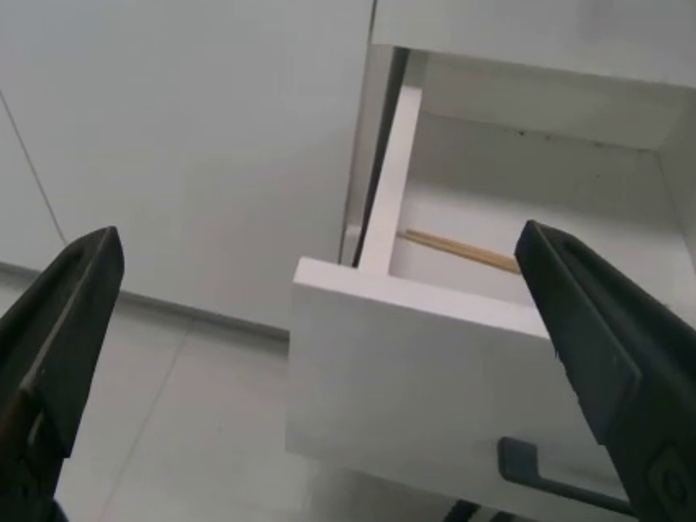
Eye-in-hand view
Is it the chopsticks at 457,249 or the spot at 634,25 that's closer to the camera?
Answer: The spot at 634,25.
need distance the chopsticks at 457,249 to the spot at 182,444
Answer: 0.410 m.
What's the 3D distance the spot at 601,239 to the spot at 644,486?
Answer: 0.494 m.
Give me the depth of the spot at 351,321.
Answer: 0.261 m.
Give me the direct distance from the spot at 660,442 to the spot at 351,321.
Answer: 0.182 m.
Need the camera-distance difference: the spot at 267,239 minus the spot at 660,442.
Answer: 0.490 m.
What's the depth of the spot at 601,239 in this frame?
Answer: 0.540 m.
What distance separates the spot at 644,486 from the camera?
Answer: 0.089 m.
